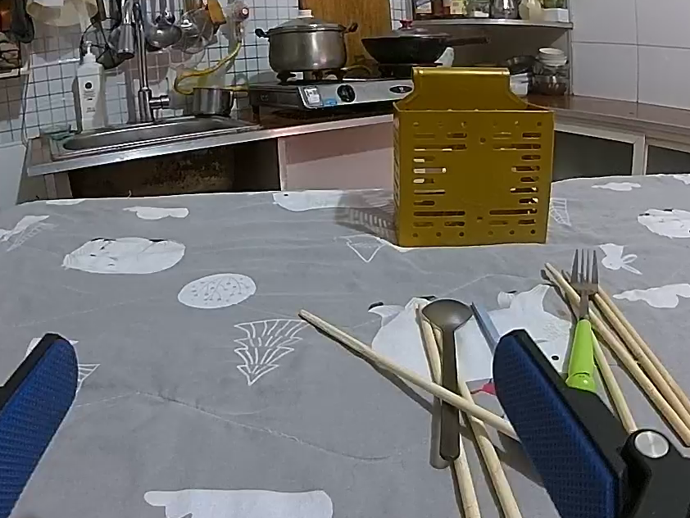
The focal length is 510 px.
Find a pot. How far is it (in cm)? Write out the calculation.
Pixel: (307, 47)
Edge pixels: (269, 47), (346, 44)
Size in the image = √((346 - 269)² + (47 - 44)²) = 77 px
Physical size ≈ 23.6 cm
Distance = focal length · physical size / size in the image = 510 · 23.6 / 77 = 156.3 cm
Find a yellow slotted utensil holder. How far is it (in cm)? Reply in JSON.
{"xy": [473, 157], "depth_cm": 43.9}
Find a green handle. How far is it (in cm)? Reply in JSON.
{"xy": [582, 323], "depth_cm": 28.2}
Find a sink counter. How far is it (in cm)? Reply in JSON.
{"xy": [152, 142], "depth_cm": 115.4}
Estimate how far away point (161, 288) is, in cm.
40.2
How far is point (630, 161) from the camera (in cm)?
126.0
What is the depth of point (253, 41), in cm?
176.1
